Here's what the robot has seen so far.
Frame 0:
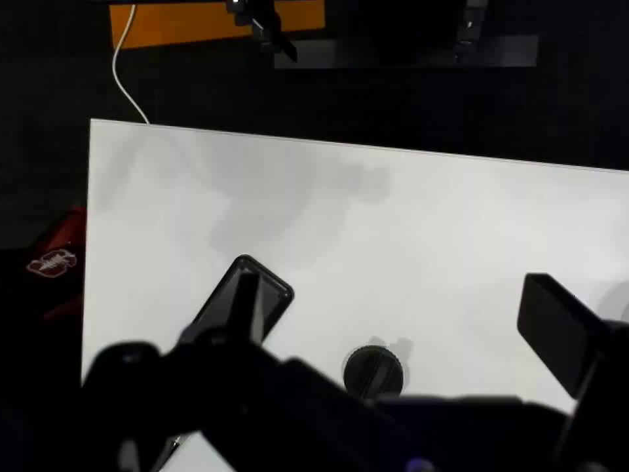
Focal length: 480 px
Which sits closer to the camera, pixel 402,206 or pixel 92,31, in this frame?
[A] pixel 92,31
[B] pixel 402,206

[B]

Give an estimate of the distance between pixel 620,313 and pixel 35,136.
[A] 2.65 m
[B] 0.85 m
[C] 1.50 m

[C]

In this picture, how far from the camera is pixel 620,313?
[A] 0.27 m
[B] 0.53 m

[B]

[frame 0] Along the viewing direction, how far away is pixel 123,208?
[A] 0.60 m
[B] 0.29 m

[A]

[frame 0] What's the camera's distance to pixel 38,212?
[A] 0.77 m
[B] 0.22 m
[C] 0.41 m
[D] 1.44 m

[D]

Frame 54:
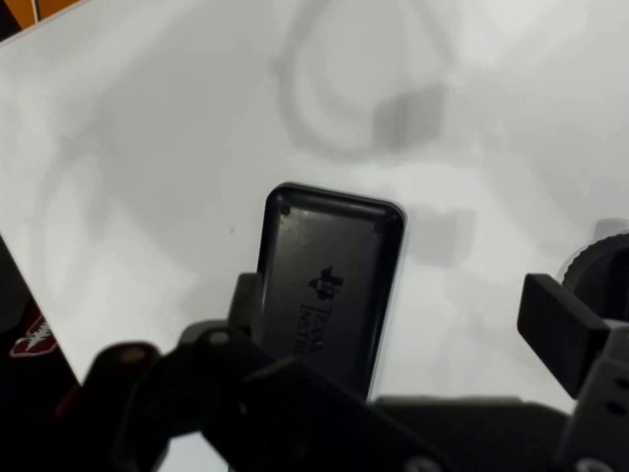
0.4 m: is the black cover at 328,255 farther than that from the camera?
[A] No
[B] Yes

[A]

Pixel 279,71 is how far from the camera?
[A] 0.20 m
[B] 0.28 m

[B]

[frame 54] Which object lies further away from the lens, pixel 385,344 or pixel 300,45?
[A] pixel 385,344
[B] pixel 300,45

[A]

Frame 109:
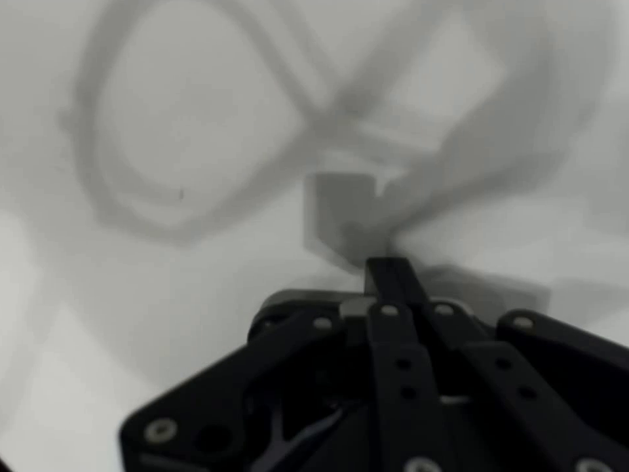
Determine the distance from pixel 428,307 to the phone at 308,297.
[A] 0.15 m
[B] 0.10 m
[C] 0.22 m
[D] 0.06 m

[D]

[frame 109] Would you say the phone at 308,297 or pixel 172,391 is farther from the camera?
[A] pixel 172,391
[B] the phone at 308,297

[B]

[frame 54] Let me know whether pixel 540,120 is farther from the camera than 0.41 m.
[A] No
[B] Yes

[A]

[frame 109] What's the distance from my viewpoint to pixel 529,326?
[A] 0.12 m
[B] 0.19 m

[A]

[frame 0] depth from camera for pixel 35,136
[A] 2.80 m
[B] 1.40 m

[B]

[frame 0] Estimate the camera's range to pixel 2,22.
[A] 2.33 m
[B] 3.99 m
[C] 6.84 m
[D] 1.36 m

[D]

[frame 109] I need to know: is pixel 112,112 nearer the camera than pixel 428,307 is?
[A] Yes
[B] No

[B]

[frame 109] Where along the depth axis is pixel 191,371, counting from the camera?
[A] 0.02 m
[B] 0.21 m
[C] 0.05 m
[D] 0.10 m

[B]

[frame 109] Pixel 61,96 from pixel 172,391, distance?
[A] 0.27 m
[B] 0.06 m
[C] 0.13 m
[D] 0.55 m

[C]

